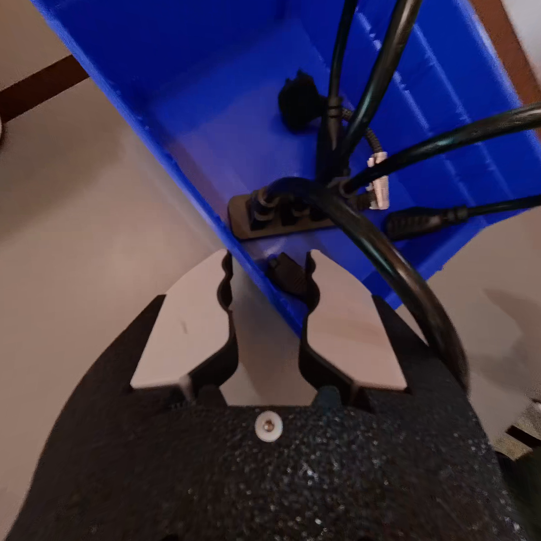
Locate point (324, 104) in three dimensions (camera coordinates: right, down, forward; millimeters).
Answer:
(47, -145, 198)

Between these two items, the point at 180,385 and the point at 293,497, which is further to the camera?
the point at 180,385

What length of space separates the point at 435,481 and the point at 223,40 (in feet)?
0.98

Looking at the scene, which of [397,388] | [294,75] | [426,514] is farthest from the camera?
[294,75]

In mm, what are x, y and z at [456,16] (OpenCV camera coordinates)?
(120, -164, 146)

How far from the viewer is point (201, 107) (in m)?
0.21

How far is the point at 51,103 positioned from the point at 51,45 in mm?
46

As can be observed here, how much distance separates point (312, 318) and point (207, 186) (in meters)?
0.18

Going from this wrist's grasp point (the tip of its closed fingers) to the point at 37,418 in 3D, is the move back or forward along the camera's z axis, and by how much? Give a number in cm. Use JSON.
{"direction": "forward", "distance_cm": 5.1}

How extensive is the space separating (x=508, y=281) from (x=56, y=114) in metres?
0.51

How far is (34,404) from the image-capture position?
19.3cm

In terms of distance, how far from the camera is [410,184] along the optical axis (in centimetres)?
24.3

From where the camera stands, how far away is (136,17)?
14.7 centimetres

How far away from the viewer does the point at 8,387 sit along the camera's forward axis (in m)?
0.19

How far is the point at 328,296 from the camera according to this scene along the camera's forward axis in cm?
9.1

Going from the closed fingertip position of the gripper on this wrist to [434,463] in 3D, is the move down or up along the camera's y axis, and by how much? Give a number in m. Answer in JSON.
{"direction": "down", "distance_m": 0.048}

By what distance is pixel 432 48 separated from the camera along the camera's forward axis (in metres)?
0.16

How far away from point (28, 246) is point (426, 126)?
0.35 metres

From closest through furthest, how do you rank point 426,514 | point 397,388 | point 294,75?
point 426,514 < point 397,388 < point 294,75

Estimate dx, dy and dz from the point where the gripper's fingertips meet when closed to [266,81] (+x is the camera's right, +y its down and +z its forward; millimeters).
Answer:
(-3, -172, 76)

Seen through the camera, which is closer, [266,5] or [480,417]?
[266,5]

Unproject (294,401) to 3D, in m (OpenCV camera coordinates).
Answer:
(0.025, 0.138, 0.239)

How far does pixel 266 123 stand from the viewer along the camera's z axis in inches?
8.70

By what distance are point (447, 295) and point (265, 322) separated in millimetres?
220

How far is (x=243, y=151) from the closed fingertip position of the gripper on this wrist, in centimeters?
13.0

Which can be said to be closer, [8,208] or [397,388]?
[397,388]

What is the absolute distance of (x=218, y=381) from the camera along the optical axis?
72mm
